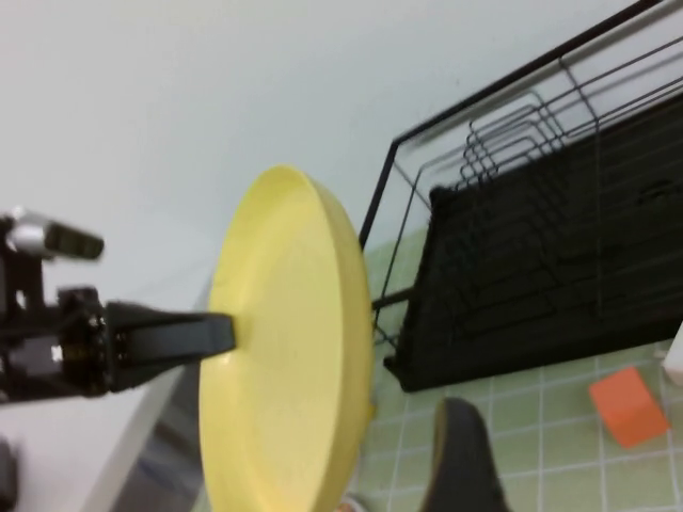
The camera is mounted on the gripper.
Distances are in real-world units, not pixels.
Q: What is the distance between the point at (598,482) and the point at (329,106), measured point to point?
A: 52.3 cm.
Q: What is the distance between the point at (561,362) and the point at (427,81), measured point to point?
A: 36.0 cm.
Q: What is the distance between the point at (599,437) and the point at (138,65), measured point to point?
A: 69.5 cm.
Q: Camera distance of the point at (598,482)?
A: 47.0 cm.
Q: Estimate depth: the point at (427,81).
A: 74.4 cm.
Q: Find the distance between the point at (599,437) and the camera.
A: 49.2 cm.
